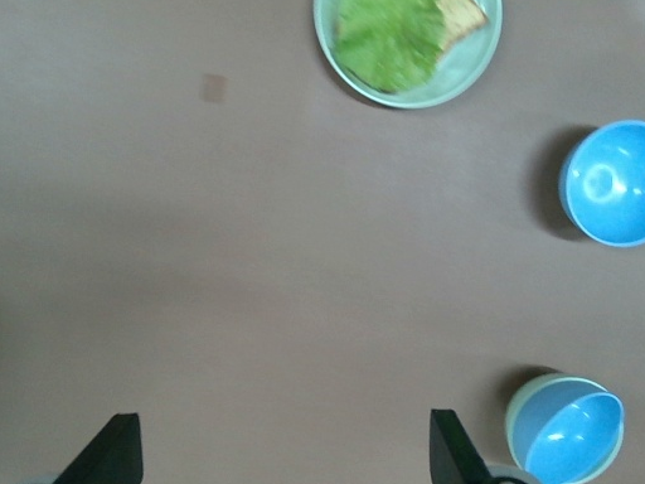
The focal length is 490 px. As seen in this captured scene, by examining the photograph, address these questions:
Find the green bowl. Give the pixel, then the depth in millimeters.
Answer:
(518, 410), 555 millimeters

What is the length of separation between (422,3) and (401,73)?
3.03 inches

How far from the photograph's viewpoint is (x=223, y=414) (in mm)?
590

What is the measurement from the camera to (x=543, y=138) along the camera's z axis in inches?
22.18

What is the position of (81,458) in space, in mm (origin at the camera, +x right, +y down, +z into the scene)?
(-61, 55, 122)

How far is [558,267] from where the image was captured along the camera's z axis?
23.15 inches

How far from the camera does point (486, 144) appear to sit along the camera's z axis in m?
0.561

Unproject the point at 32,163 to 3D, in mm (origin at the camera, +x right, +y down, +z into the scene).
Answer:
(-320, -87, 530)

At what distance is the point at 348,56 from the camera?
1.684 ft

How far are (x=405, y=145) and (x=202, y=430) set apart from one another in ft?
1.365

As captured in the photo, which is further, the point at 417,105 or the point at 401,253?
the point at 401,253

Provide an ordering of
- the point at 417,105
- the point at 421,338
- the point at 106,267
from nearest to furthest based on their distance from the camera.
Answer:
the point at 417,105 < the point at 106,267 < the point at 421,338

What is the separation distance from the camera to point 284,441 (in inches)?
23.61

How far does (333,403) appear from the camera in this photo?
1.956 ft

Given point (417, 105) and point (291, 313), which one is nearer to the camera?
point (417, 105)

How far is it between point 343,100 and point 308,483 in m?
0.466

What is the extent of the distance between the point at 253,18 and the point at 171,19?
0.088 meters

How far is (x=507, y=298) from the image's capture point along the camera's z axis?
0.590m
